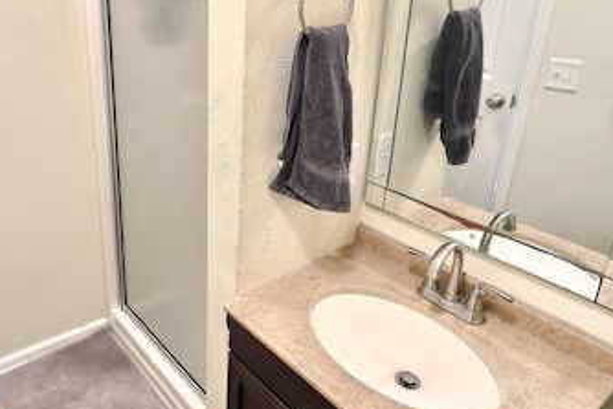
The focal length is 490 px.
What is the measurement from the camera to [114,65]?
1.62 meters

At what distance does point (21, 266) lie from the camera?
5.67 feet

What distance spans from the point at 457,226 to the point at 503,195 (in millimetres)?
127

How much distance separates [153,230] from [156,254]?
0.09 meters

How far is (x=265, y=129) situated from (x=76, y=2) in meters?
0.96

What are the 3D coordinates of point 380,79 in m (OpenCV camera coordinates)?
(0.18, -0.33, 1.28)

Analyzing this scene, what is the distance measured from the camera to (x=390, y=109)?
1306 mm

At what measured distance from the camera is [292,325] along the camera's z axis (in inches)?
44.2

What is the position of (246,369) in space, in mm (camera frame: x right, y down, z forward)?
(-153, 386, 1193)

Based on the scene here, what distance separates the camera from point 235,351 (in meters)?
1.21

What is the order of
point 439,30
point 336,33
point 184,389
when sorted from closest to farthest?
point 336,33, point 439,30, point 184,389

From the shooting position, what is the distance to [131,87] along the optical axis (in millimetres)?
1584

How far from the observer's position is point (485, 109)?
118cm

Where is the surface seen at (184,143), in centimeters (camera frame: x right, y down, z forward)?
(-38, -19, 145)

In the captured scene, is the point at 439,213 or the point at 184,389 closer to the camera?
the point at 439,213

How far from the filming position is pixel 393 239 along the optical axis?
1.38m

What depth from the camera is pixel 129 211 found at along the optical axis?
1.84 m

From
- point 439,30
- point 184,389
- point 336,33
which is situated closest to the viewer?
point 336,33

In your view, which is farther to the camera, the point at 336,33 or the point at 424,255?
the point at 424,255

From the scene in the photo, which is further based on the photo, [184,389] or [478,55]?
[184,389]

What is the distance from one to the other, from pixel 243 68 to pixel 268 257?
1.58ft

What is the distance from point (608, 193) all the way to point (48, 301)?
1867 mm

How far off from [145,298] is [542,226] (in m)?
1.41
